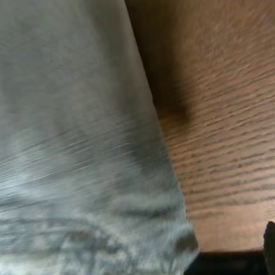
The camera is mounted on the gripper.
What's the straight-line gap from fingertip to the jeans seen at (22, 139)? Roughly 10.9 cm
